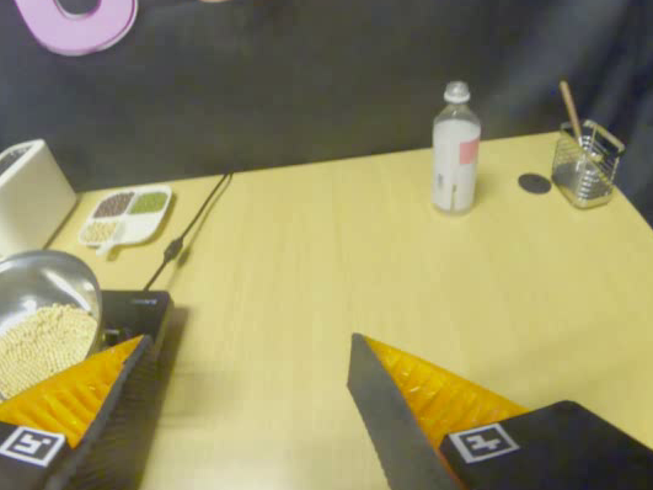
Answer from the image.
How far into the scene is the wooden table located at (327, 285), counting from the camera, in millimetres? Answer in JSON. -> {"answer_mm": 474}
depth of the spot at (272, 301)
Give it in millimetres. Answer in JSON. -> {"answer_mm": 465}
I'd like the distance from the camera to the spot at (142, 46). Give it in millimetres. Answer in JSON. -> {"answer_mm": 482}
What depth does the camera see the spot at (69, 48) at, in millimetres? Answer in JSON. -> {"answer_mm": 453}
